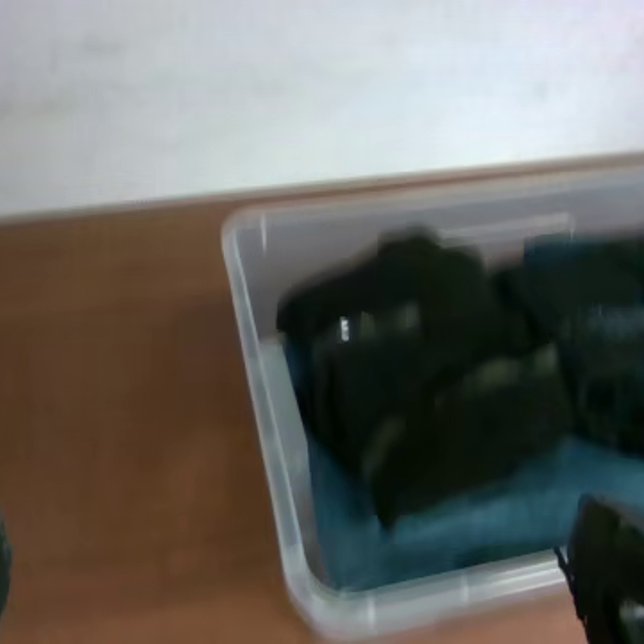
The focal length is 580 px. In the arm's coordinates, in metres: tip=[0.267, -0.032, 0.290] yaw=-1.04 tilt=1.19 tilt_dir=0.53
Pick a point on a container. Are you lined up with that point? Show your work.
Container: pixel (288, 240)
Where the gripper would land, going straight down: below the picture
Offset right in the picture ≈ -0.005 m
Offset up in the picture ≈ 0.298 m
Picture right, in the arm's axes = (cos(yaw), sin(yaw)) = (cos(-1.04), sin(-1.04)) = (0.506, -0.862)
Picture up, in the arm's axes = (-sin(yaw), cos(yaw)) = (0.862, 0.506)
Move = offset right * picture right + offset up * picture up = -0.005 * (0.506, -0.862) + 0.298 * (0.862, 0.506) = (0.254, 0.155) m
Goal = tip + move = (0.267, -0.032) + (0.254, 0.155) = (0.521, 0.123) m
Length of the move = sqrt(0.254^2 + 0.155^2) = 0.298 m
Lined up (within 0.02 m)? 0.298 >= 0.02, so no
